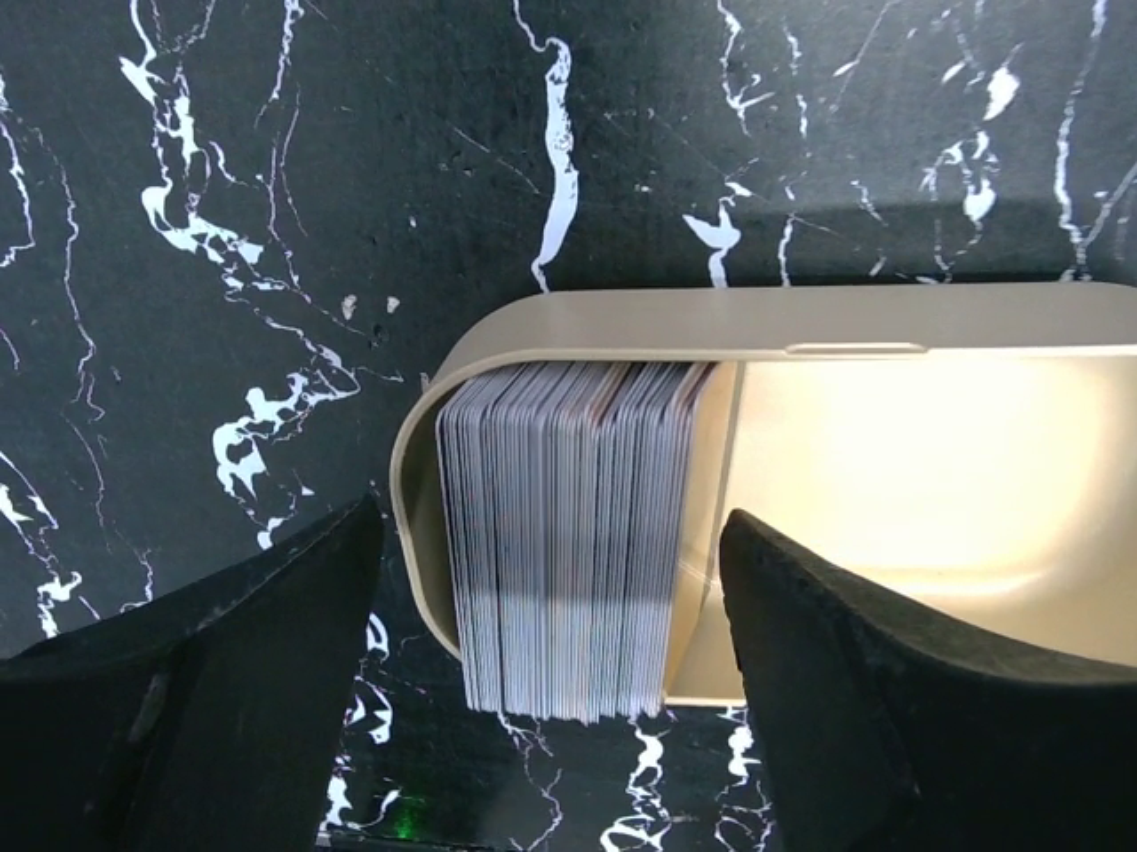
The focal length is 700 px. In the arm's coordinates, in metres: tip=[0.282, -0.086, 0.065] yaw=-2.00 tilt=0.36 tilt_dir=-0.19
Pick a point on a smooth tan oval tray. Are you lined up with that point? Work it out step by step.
Smooth tan oval tray: pixel (937, 435)
Spot straight below the gripper: (547, 519)
Gap right in the image: about 0.095 m
Gap up in the image: about 0.003 m
Image right, in the arm's axes = (cos(yaw), sin(yaw)) = (cos(-2.00), sin(-2.00)) = (-0.416, -0.909)
Image up, in the arm's axes = (-sin(yaw), cos(yaw)) = (0.909, -0.416)
Move = gap right * image right + gap up * image up = 0.095 * (-0.416, -0.909) + 0.003 * (0.909, -0.416) = (-0.037, -0.088) m
Target = tip + move = (0.282, -0.086) + (-0.037, -0.088) = (0.245, -0.174) m
Distance to move = sqrt((-0.037)^2 + (-0.088)^2) = 0.095 m
Lined up (within 0.02 m)? 0.095 >= 0.02, so no
